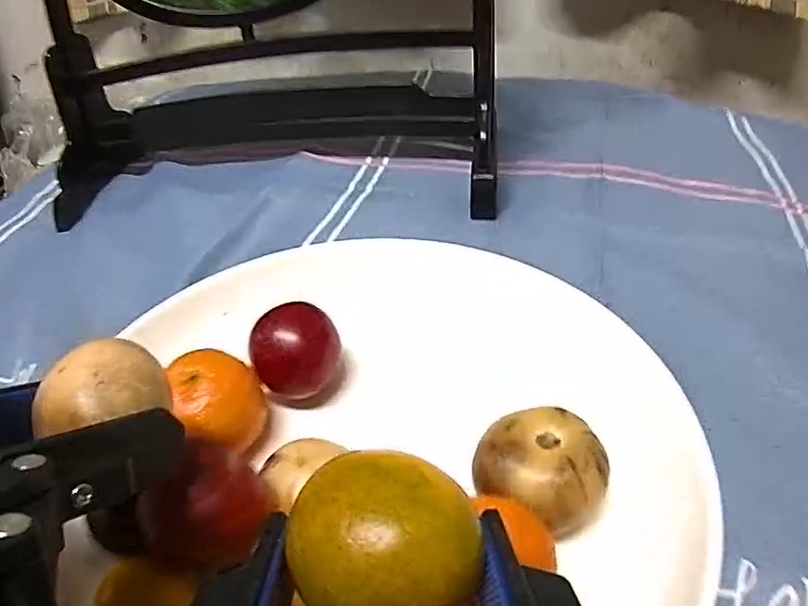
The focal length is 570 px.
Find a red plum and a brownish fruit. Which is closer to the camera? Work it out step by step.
Red plum: at (294, 351), depth ≈ 22.1 cm
Brownish fruit: at (541, 470), depth ≈ 17.1 cm
Comparison: 17.1 < 22.1
Closer to the camera: brownish fruit
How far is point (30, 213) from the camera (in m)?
0.42
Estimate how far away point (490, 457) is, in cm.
18.0
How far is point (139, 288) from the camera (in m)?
0.31
